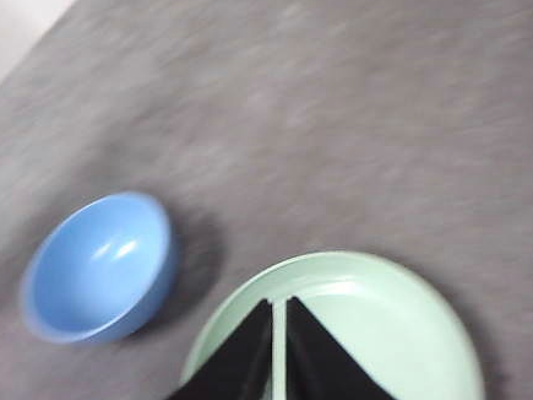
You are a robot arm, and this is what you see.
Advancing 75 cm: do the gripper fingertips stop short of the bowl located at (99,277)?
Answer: no
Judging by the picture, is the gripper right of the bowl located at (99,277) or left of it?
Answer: right
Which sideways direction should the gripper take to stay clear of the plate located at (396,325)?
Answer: left
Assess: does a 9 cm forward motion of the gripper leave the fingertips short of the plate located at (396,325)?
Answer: yes
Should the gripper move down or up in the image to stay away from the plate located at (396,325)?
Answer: up
